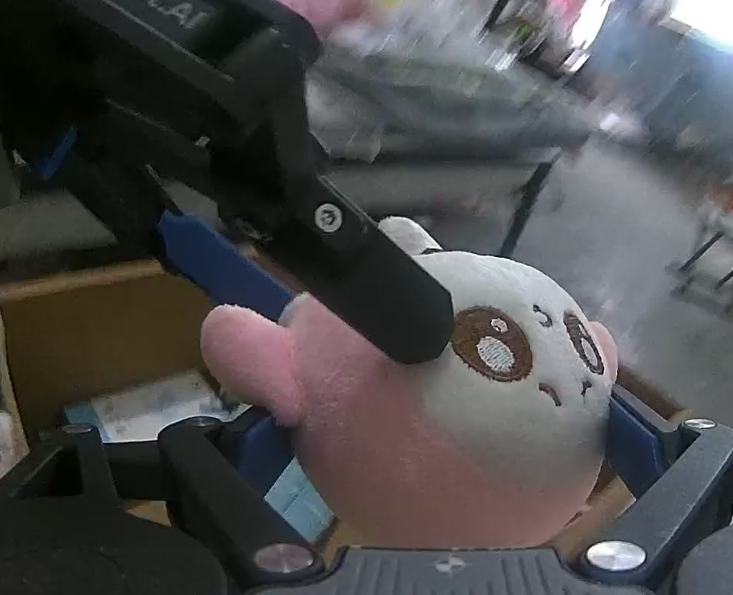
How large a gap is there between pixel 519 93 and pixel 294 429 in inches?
45.65

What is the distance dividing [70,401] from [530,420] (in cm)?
34.5

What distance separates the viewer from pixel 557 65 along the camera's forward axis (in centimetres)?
166.9

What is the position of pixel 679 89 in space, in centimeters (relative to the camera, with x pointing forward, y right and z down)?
(323.2, 207.6, -139.8)

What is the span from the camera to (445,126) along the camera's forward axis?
0.954 m

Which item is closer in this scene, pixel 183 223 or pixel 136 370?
pixel 183 223

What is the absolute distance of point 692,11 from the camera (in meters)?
2.970

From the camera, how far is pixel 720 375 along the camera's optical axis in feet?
4.653

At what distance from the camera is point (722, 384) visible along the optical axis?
1.381 m

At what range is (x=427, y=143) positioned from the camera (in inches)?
37.89

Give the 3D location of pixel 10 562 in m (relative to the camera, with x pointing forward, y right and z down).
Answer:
(0.053, -0.044, 0.032)

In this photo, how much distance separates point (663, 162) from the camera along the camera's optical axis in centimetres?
332.5

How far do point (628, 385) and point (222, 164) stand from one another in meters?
0.353

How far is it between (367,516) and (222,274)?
101 millimetres

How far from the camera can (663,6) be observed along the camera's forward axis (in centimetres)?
285.1

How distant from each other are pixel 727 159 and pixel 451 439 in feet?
12.115

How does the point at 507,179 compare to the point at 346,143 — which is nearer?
the point at 346,143

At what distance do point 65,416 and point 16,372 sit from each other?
45 mm

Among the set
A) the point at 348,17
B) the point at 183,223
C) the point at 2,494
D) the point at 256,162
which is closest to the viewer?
the point at 2,494

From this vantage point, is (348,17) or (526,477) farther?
(348,17)

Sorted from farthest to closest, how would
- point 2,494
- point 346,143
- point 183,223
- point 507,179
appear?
1. point 507,179
2. point 346,143
3. point 183,223
4. point 2,494

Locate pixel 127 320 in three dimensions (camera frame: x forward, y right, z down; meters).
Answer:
(0.356, -0.159, 0.017)

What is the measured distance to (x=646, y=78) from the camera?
339.4 centimetres
